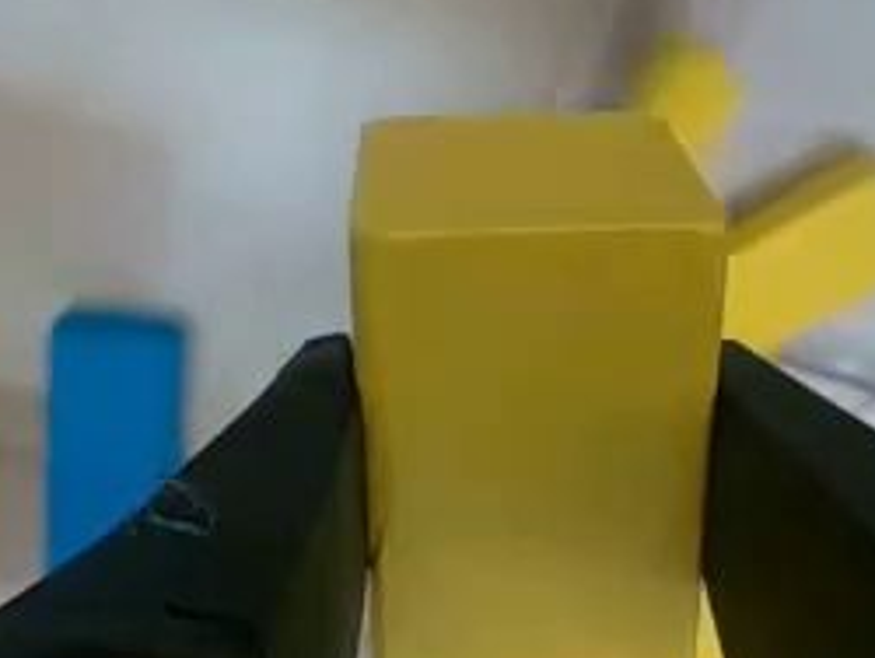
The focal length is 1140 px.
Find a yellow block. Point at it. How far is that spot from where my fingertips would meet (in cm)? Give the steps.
Where the fingertips would meet: at (552, 400), depth ≈ 10.9 cm
Yellow block: at (691, 89), depth ≈ 23.1 cm
Ahead = object depth − fingertip depth = 23.1 − 10.9 = 12.2 cm
Right of the fingertips ≈ 4.0 cm
Down from the fingertips ≈ -4.2 cm
Distance = √(ahead² + right² + down²) = √(12.2² + 4.0² + (-4.2)²) = 13.5 cm
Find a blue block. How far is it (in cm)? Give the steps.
Position in the image: (113, 351)
Opposite edges: (47, 437), (180, 437)
Size in the image = 180 − 47 = 133 px
Actual size ≈ 3.1 cm
Distance from the camera = focal length × actual size ÷ size in the image = 1140 × 3.1 ÷ 133 = 26.6 cm
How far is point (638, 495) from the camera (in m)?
0.099
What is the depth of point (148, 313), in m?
0.273
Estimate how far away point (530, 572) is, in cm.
10.2
